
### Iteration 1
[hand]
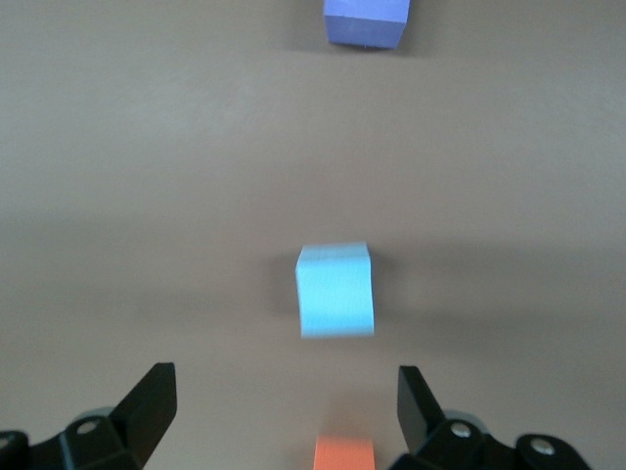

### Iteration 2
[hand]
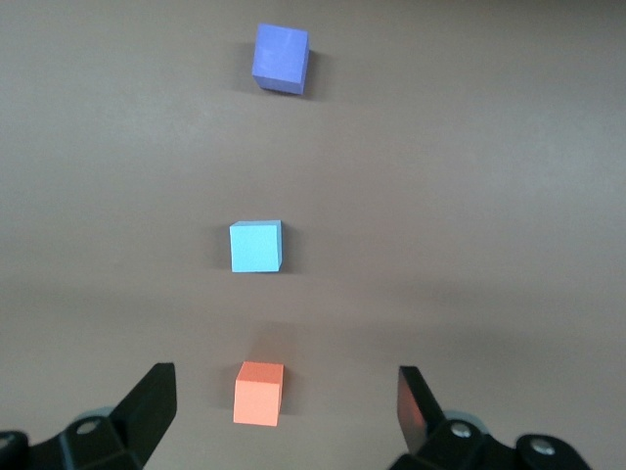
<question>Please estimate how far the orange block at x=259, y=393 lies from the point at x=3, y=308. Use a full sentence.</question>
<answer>Going straight from the orange block at x=259, y=393 to the point at x=3, y=308 covers 39.5 cm.</answer>
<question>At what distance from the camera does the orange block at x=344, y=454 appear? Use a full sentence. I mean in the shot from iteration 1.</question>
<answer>The z-distance from the camera to the orange block at x=344, y=454 is 37.9 cm.</answer>
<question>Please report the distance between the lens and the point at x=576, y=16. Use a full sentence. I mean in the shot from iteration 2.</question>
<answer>The point at x=576, y=16 lies at roughly 49.5 cm from the camera.</answer>
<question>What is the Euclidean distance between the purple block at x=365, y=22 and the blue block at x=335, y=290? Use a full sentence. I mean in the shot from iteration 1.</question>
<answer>The Euclidean distance from the purple block at x=365, y=22 to the blue block at x=335, y=290 measures 20.1 cm.</answer>
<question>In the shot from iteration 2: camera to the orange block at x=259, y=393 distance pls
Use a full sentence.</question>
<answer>From where the picture was taken, the orange block at x=259, y=393 is about 50.8 cm away.</answer>
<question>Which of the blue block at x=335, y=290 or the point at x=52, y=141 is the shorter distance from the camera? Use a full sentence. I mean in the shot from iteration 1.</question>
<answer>Out of the blue block at x=335, y=290 and the point at x=52, y=141, closest to the camera is the blue block at x=335, y=290.</answer>
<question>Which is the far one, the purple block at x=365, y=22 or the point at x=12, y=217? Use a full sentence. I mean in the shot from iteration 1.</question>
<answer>From the camera's viewpoint, the farther of the purple block at x=365, y=22 and the point at x=12, y=217 is the point at x=12, y=217.</answer>
